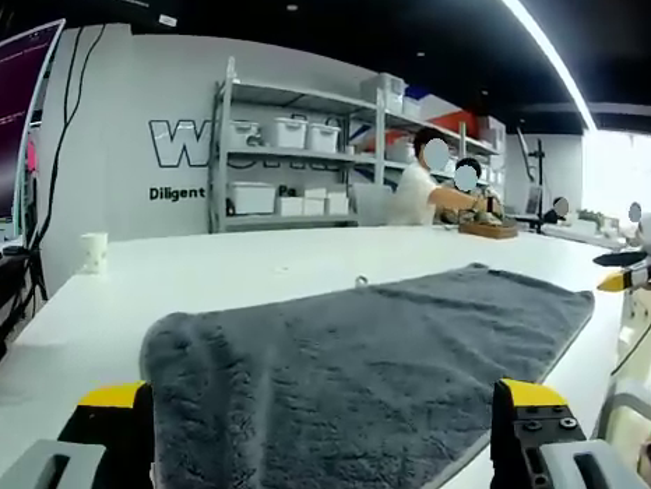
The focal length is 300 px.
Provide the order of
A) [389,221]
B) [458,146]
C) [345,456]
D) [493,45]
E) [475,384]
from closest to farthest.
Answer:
[345,456] < [475,384] < [389,221] < [493,45] < [458,146]

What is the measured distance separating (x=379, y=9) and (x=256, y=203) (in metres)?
2.185

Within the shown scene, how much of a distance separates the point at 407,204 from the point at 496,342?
1485 mm

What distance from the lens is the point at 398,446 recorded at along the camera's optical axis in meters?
0.156

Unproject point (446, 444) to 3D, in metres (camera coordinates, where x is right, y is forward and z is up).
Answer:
(0.083, 0.153, -0.133)

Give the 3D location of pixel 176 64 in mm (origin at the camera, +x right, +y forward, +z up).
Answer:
(-1394, 2171, 1727)

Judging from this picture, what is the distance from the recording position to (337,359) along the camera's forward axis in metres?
0.267

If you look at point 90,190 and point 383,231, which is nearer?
point 383,231

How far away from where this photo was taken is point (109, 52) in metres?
1.713

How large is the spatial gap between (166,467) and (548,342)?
0.402 metres

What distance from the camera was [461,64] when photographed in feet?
9.853

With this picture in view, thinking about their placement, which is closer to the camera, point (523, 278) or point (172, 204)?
point (523, 278)

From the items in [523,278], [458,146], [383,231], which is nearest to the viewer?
[523,278]

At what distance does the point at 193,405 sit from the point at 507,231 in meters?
1.592

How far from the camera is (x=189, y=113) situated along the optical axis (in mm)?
2358

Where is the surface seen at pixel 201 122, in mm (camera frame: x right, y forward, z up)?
(-1148, 2437, 1158)

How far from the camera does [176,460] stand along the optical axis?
0.422 ft

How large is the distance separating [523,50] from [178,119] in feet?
12.591

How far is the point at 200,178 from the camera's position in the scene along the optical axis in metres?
2.529

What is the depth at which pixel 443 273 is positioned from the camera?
1.983 ft

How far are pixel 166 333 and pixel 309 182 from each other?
2.967 m

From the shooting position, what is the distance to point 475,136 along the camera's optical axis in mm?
4840
